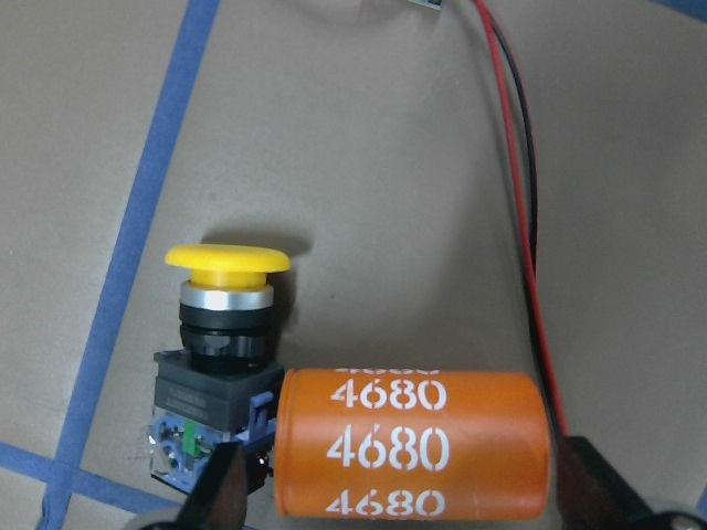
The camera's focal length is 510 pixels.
Move the jaws to point at the plain orange cylinder at (377, 444): how far each way? (in mm) No need to be exact. Leave out the unit. Count right and down as positive. [-6, -8]
